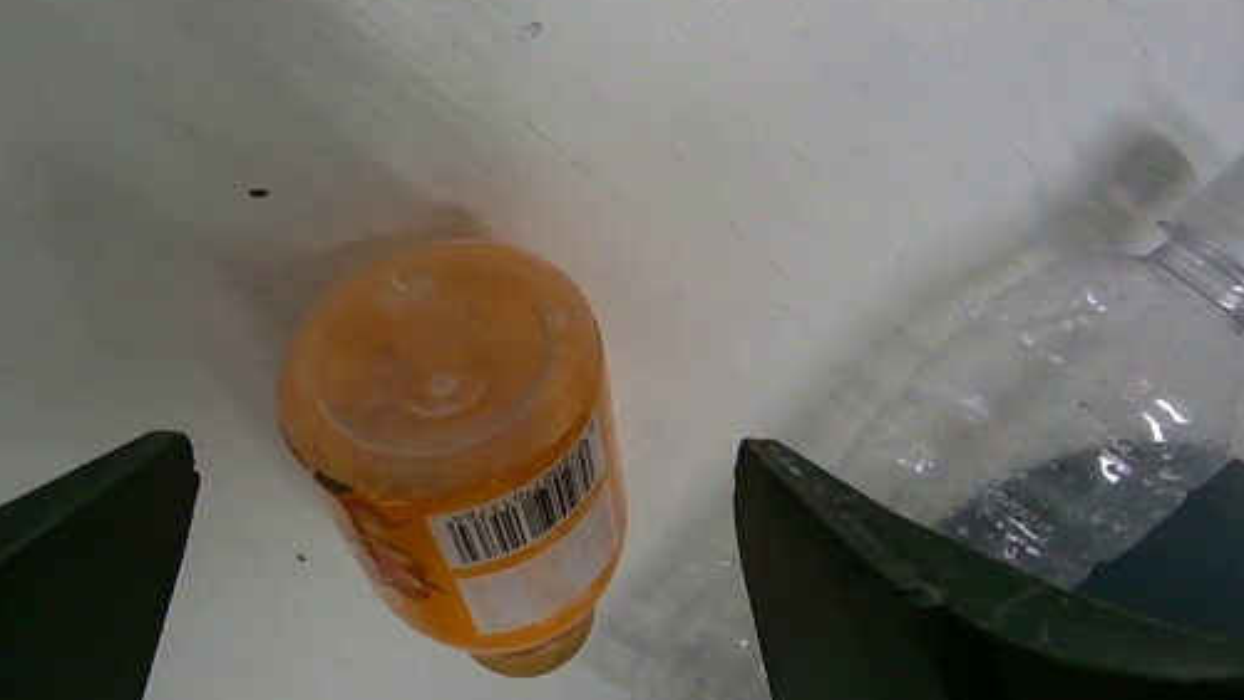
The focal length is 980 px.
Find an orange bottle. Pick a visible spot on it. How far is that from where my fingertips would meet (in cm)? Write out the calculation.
Where the fingertips would meet: pixel (457, 459), depth ≈ 14.9 cm
Orange bottle: pixel (443, 383), depth ≈ 18.0 cm
Ahead = object depth − fingertip depth = 18.0 − 14.9 = 3.1 cm
Right of the fingertips ≈ -0.4 cm
Down from the fingertips ≈ -1.1 cm
Total distance = √(ahead² + right² + down²) = √(3.1² + (-0.4)² + (-1.1)²) = 3.3 cm
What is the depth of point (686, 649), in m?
0.316
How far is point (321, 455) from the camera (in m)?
0.173
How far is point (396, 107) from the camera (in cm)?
20.4
